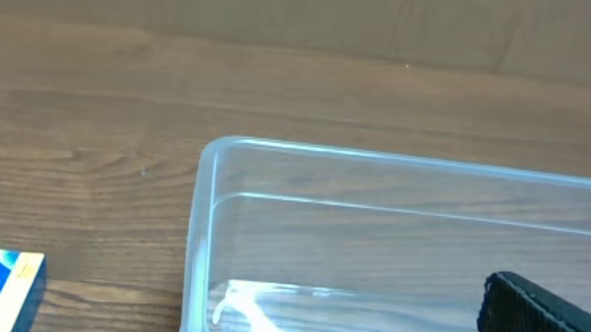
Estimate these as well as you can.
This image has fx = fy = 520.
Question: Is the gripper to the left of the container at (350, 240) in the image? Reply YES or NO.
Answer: YES.

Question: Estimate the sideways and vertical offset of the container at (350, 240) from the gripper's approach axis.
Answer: Right: 7 centimetres, down: 13 centimetres.

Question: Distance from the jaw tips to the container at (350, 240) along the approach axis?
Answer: 16 centimetres.

